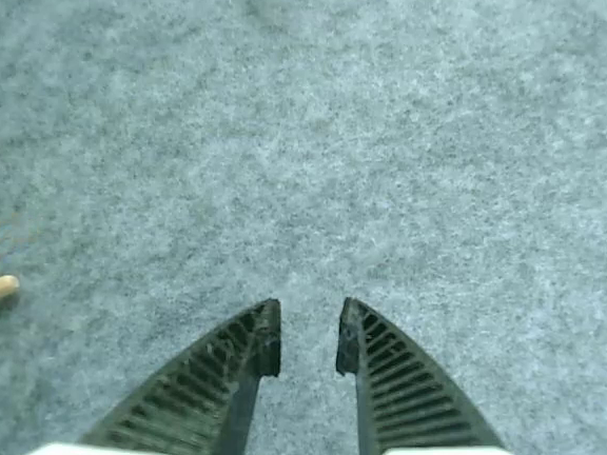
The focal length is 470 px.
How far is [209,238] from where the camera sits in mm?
151

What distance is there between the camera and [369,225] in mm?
153

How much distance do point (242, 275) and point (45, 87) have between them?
3.71 inches

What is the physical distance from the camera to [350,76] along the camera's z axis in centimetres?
16.6

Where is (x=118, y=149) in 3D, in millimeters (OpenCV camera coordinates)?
(-61, -26, 158)

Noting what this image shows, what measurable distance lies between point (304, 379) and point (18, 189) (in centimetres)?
10.9

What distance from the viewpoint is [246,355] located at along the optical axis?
97mm

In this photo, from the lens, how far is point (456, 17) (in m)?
0.17

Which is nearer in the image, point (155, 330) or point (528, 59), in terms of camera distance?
point (155, 330)

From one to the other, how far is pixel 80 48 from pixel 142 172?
2.06 inches

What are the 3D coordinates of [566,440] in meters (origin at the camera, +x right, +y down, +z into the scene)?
(0.076, 0.062, 0.138)

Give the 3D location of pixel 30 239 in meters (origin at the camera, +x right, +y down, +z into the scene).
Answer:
(-0.085, 0.004, 0.151)

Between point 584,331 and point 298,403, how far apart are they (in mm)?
90

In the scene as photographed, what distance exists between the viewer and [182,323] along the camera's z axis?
14.5cm

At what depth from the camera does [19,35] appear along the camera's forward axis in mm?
168

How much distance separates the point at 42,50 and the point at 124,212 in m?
0.07

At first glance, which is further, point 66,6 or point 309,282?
point 66,6

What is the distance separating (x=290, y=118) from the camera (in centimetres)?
16.1

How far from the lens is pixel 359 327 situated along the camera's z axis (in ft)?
0.36

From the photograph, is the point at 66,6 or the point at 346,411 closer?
the point at 346,411
